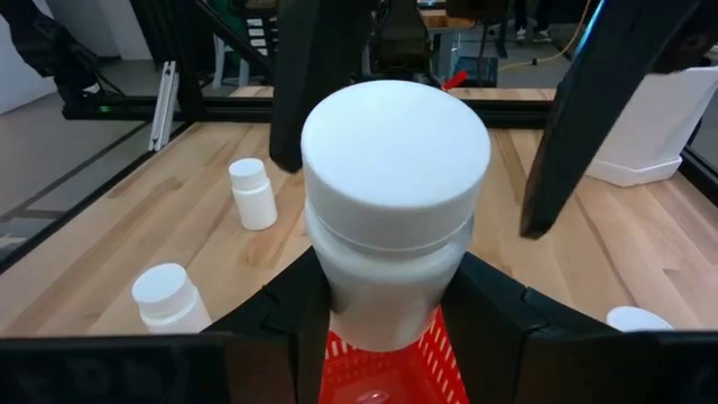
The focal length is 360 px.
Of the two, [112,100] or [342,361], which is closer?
[342,361]

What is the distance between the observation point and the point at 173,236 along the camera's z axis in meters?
0.397

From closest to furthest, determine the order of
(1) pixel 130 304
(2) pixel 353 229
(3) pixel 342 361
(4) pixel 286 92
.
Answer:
(2) pixel 353 229 < (4) pixel 286 92 < (3) pixel 342 361 < (1) pixel 130 304

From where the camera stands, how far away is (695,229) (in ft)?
1.191

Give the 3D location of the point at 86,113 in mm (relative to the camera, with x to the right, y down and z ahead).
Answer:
(-520, -167, 697)

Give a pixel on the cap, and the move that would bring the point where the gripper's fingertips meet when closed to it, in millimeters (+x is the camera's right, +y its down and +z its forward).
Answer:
[395,152], offset (-4, -27, -45)

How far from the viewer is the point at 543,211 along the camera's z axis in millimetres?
69

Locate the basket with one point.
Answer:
(381, 359)

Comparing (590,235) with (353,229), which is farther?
(590,235)

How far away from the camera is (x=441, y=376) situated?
0.770 feet

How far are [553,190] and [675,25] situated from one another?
0.037m

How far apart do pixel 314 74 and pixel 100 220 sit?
44.9 cm

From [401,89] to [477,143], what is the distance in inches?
0.80

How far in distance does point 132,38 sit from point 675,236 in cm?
459.4

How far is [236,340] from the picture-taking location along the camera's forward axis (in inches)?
1.46

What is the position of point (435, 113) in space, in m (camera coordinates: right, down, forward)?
(0.015, -0.017, 0.071)

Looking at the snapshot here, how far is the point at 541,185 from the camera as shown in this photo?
0.230 feet

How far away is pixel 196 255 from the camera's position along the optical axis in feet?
1.221

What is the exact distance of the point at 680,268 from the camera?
0.324 m
